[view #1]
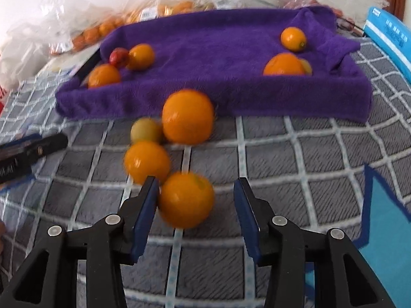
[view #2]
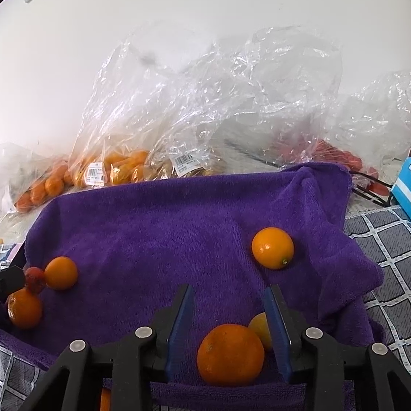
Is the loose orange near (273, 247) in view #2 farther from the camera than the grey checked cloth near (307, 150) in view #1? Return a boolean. True
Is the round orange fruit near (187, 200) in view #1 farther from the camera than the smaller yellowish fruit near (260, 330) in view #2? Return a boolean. False
